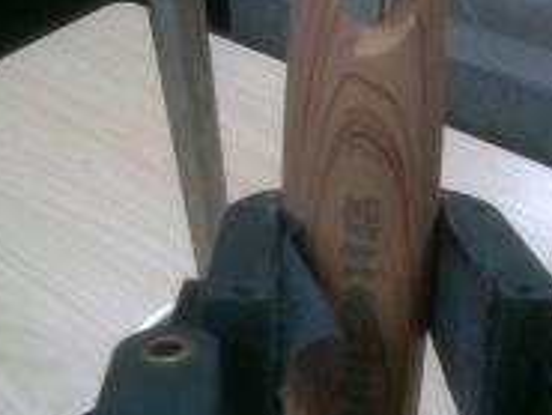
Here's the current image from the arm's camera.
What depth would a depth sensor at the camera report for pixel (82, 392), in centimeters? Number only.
37.3
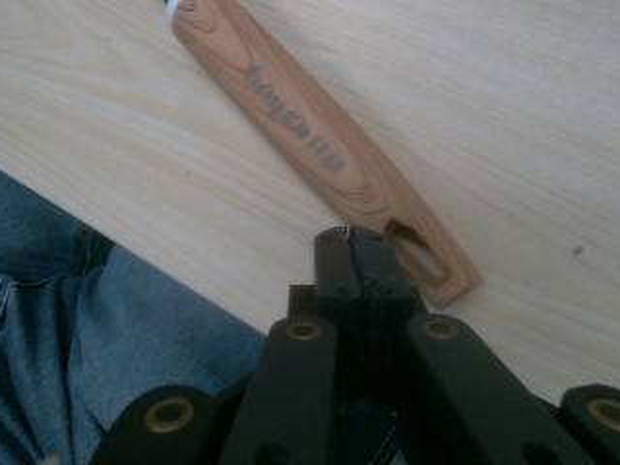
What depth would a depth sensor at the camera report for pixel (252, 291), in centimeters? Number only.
16.4
